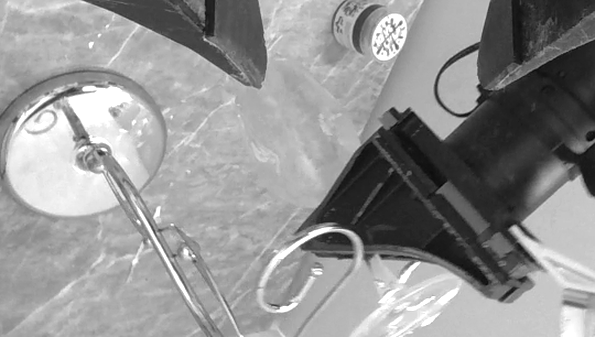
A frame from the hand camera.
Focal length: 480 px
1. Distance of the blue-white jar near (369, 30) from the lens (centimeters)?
About 54.0 cm
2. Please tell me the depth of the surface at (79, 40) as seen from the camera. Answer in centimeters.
About 42.9 cm
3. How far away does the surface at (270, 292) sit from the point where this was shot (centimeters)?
About 77.2 cm
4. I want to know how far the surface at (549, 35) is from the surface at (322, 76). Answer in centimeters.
About 53.3 cm
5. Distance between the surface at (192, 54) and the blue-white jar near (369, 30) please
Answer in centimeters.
About 20.0 cm
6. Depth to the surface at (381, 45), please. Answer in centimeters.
About 55.3 cm
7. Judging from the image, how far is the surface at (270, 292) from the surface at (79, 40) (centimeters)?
About 48.1 cm
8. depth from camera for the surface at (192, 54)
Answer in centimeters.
About 49.7 cm
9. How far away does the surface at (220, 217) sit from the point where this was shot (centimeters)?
About 63.1 cm
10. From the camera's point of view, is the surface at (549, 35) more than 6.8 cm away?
Yes
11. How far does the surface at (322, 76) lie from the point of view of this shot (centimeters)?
About 61.7 cm
